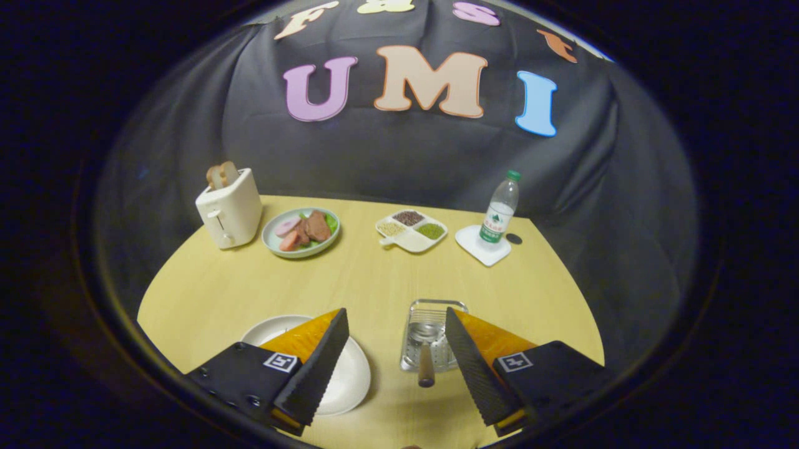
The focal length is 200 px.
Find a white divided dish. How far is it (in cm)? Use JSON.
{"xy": [412, 232], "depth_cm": 52.4}
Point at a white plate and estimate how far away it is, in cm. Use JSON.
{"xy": [349, 380], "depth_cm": 20.4}
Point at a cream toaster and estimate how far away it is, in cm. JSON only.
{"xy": [230, 209], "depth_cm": 35.5}
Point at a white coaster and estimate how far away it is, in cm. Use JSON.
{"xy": [481, 246], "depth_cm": 49.1}
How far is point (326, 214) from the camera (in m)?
0.556
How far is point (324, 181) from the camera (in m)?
0.729
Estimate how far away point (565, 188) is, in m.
0.591
